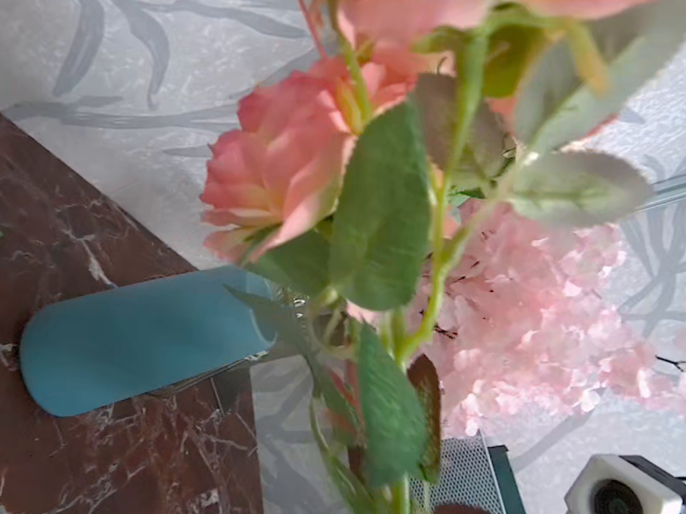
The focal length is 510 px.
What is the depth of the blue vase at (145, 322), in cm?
41.9
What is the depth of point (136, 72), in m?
0.526
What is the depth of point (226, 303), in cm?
40.9
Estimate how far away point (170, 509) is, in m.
0.609
